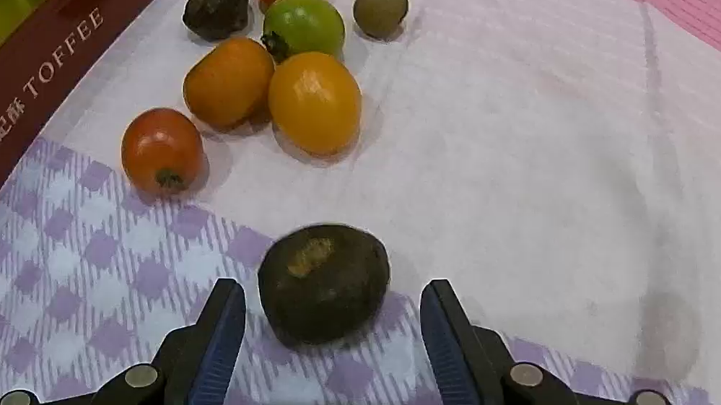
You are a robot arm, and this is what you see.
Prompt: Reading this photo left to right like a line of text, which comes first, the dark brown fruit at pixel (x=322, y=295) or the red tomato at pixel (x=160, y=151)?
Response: the red tomato

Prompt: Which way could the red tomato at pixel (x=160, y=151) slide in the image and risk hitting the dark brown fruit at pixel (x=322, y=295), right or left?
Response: right

